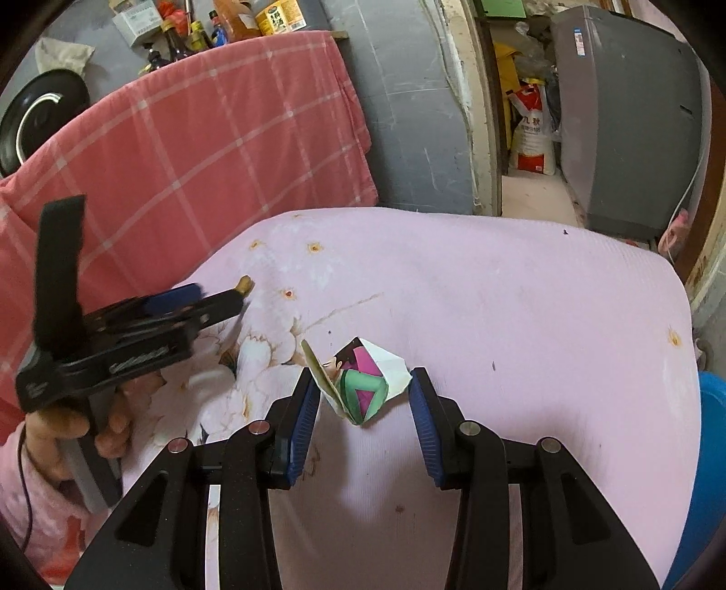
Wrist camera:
[request] Please tell me whether the spot at pixel (412, 491) or the spot at pixel (237, 312) is farther from the camera.
[reply] the spot at pixel (237, 312)
[request] the depth at the spot at pixel (323, 472) in millimeters?
[reply] 102 millimeters
[request] Which is farther out, the spot at pixel (338, 485) or the spot at pixel (310, 133)?
[reply] the spot at pixel (310, 133)
[request] What distance separates the spot at pixel (527, 174) from the camera in millimeters?
[reply] 1124 millimeters
[request] The spot at pixel (323, 472) to the spot at pixel (412, 491), how far in millimeters?
[reply] 38 millimeters
